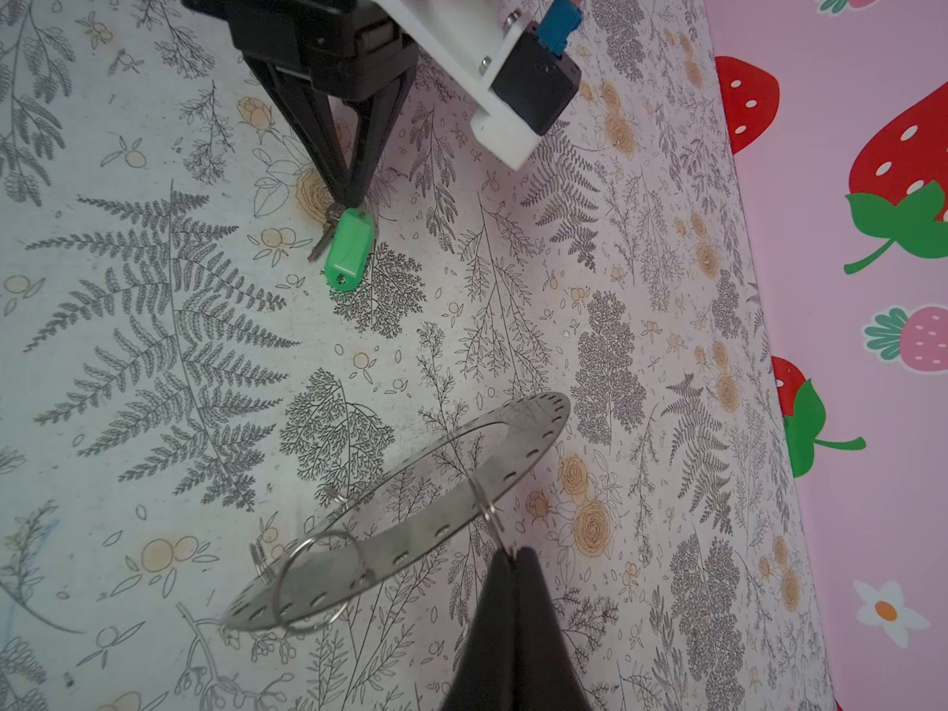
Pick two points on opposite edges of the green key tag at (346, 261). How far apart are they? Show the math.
Physical size ≈ 4.8 cm
Edges: (337, 290), (363, 212)
Apparent size = √((363 − 337)² + (290 − 212)²) = 82 px
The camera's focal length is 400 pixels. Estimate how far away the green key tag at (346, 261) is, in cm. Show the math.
Distance from the camera = focal length × physical size / apparent size = 400 × 4.8 / 82 = 23.4 cm
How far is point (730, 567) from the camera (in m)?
0.40
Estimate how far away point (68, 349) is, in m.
0.18
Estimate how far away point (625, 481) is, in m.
0.34
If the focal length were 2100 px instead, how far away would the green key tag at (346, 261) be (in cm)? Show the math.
Distance from the camera = focal length × physical size / apparent size = 2100 × 4.8 / 82 = 122.9 cm
